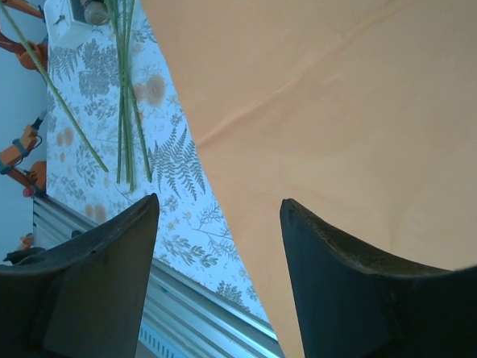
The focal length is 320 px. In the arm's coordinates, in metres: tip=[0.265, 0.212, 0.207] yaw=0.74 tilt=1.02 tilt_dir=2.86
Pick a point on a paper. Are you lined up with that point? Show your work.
Paper: pixel (327, 84)
Spot straight below the gripper: (353, 176)
Error right in the image ~ -0.024 m
Error up in the image ~ 0.087 m
Image right, in the arm's axes = (cos(yaw), sin(yaw)) = (cos(0.74), sin(0.74)) = (0.738, 0.674)
Image up, in the arm's axes = (-sin(yaw), cos(yaw)) = (-0.674, 0.738)
Move = error right * image right + error up * image up = -0.024 * (0.738, 0.674) + 0.087 * (-0.674, 0.738) = (-0.076, 0.048) m
Target = tip + move = (0.265, 0.212) + (-0.076, 0.048) = (0.189, 0.260) m
Length of the move = sqrt((-0.076)**2 + 0.048**2) = 0.090 m
Lined up (within 0.02 m)? 0.090 >= 0.02, so no
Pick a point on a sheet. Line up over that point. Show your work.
Sheet: pixel (194, 241)
Spot straight below the gripper: (353, 176)
Error right in the image ~ -0.208 m
Error up in the image ~ -0.103 m
Image right, in the arm's axes = (cos(yaw), sin(yaw)) = (cos(0.74), sin(0.74)) = (0.738, 0.674)
Image up, in the arm's axes = (-sin(yaw), cos(yaw)) = (-0.674, 0.738)
Move = error right * image right + error up * image up = -0.208 * (0.738, 0.674) + (-0.103) * (-0.674, 0.738) = (-0.084, -0.216) m
Target = tip + move = (0.265, 0.212) + (-0.084, -0.216) = (0.181, -0.004) m
Length of the move = sqrt((-0.084)**2 + (-0.216)**2) = 0.232 m
Lined up already (within 0.02 m)? 0.232 >= 0.02, so no
